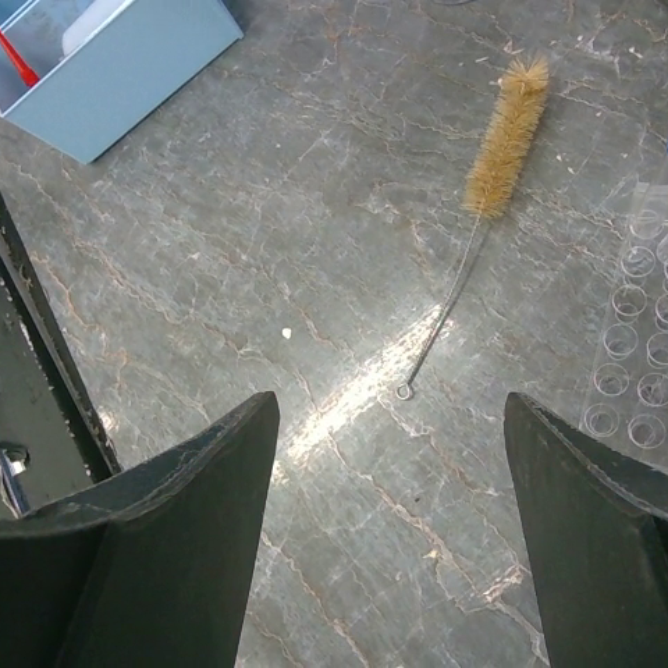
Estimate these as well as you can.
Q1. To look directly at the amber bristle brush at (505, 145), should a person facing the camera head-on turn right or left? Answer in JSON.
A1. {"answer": "left"}

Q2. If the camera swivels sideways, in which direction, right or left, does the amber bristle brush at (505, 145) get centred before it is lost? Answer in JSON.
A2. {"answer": "right"}

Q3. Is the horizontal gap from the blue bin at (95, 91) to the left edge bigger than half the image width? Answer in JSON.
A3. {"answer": "no"}

